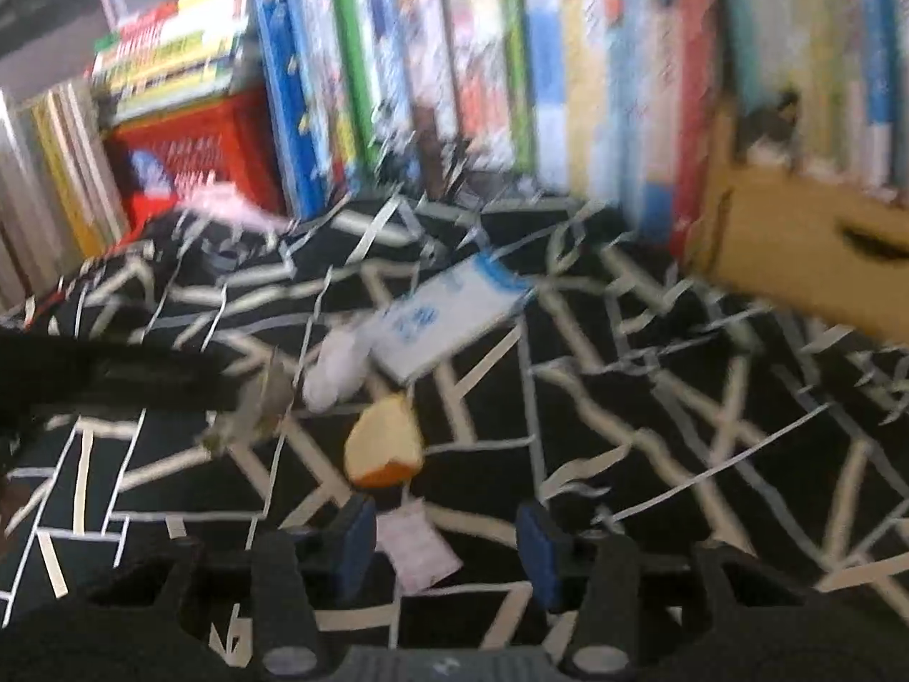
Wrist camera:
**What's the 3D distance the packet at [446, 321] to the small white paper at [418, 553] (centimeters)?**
Approximately 17.0 centimeters.

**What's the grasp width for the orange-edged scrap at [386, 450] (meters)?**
Approximately 0.042 meters.

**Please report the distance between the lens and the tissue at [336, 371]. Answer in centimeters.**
Approximately 30.7 centimeters.

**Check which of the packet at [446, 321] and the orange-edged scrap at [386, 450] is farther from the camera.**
The packet.

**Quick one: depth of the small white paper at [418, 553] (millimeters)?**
Approximately 231 millimeters.

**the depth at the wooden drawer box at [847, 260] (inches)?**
Approximately 11.1 inches.

